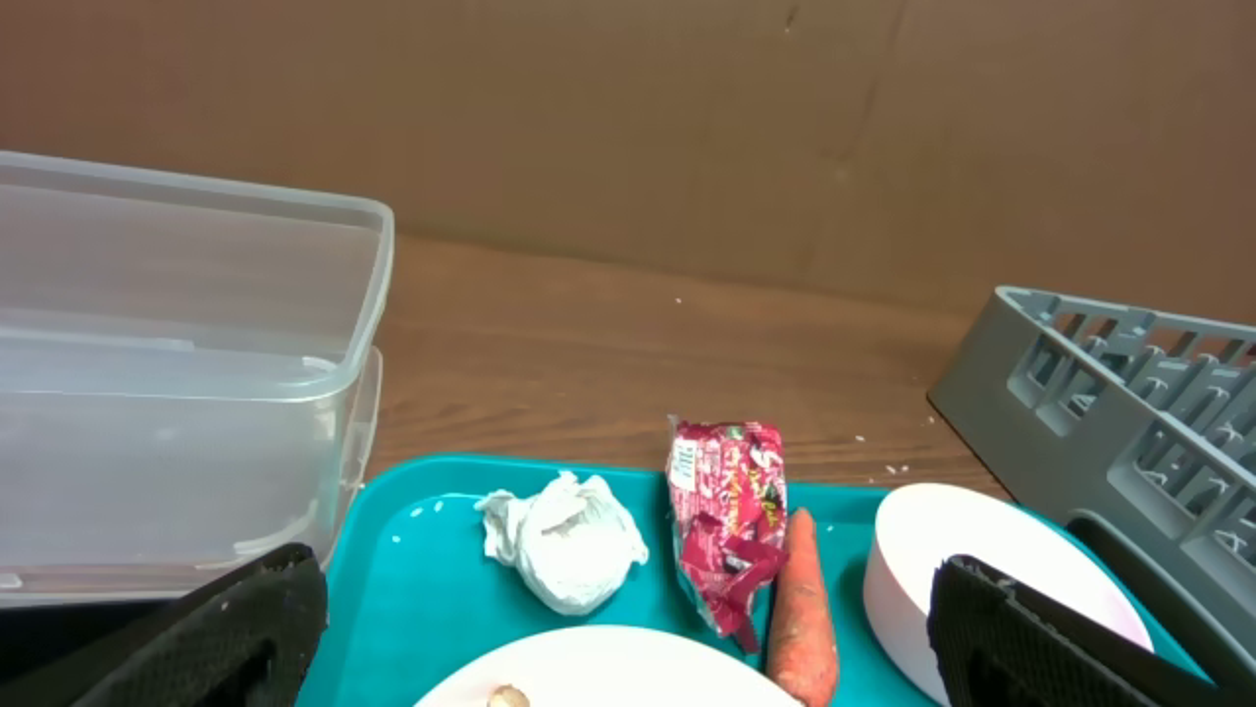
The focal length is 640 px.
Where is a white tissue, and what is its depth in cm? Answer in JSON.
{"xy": [560, 533], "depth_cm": 28.2}
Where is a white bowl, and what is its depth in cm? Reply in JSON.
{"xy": [939, 521], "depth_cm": 33.8}
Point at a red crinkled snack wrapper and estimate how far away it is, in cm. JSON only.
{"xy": [727, 464], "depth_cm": 34.6}
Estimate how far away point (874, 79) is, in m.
0.58
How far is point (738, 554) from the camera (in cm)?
29.7
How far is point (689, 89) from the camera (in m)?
0.56
